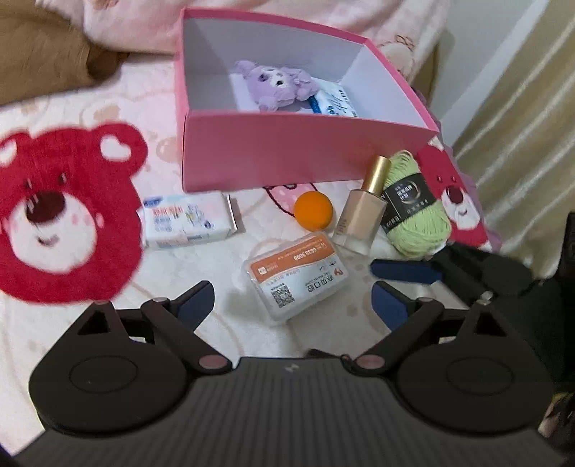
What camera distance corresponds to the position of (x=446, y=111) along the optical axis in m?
0.846

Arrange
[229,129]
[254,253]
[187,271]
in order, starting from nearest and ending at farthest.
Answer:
[229,129] → [187,271] → [254,253]

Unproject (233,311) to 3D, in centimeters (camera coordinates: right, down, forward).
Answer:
(-4.9, 7.4, 21.7)

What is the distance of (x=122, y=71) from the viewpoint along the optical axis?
0.283m

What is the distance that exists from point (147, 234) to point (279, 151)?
0.134 m

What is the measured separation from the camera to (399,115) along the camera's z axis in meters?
0.326

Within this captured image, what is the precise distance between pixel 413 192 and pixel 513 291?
0.168m

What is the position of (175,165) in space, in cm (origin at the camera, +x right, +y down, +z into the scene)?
(-12.1, -6.2, 26.1)

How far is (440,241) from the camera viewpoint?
10.49 inches

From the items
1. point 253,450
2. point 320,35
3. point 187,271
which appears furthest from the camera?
point 320,35

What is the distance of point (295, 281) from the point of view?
0.217 meters

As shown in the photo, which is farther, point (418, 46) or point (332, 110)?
point (418, 46)

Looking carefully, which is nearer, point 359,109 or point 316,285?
point 316,285

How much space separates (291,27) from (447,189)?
0.351m

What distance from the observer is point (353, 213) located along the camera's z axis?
27.2 cm

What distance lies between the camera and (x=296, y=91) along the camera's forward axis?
329 mm

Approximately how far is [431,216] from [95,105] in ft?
1.383

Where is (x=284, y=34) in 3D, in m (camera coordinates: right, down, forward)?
(-0.009, -0.259, 0.301)

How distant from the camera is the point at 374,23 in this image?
33.6 cm

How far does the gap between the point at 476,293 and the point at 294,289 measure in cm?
13.7

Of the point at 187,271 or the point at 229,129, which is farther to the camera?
the point at 187,271

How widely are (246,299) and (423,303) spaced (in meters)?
0.165

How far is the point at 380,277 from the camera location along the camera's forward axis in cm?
20.3
